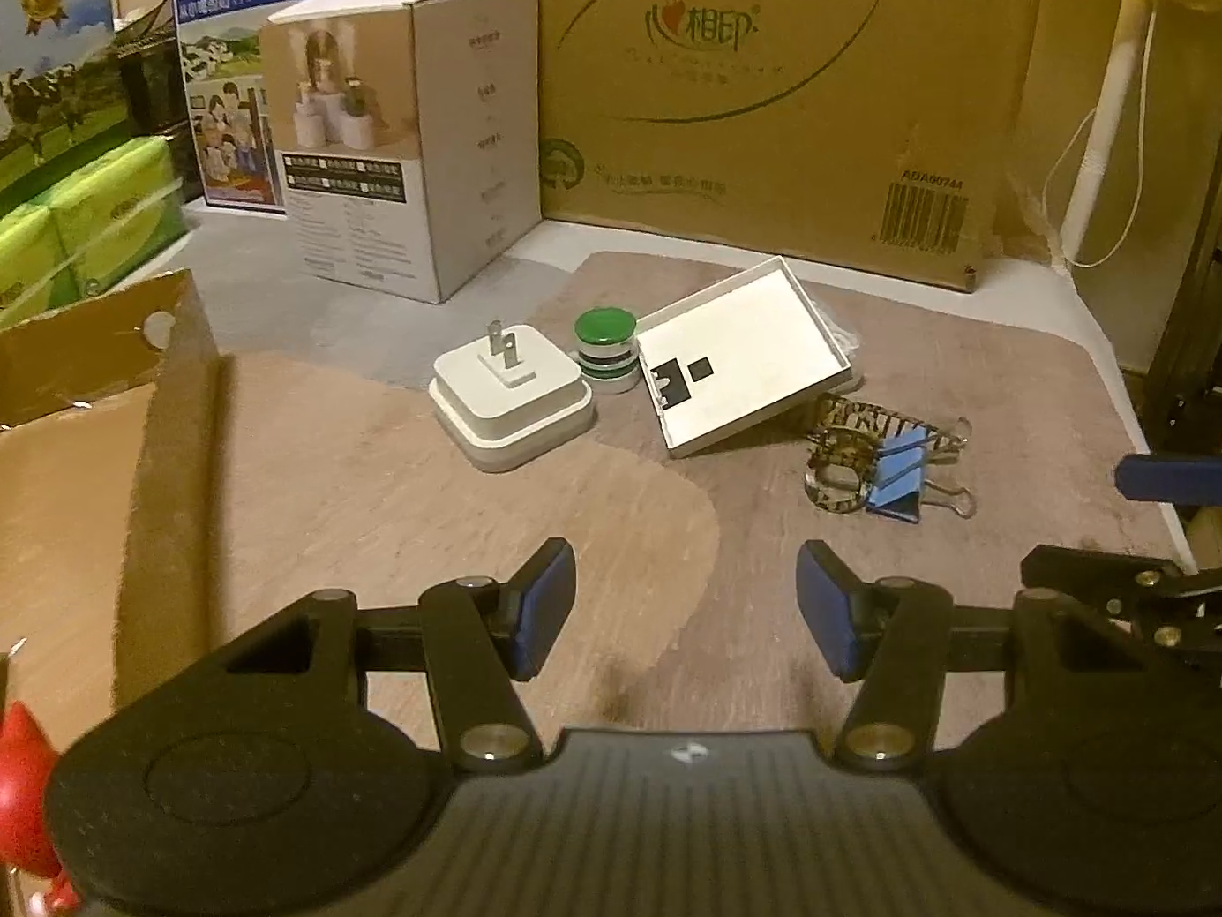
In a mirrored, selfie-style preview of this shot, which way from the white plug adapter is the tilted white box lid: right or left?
left
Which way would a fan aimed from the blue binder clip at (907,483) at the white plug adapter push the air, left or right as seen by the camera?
left
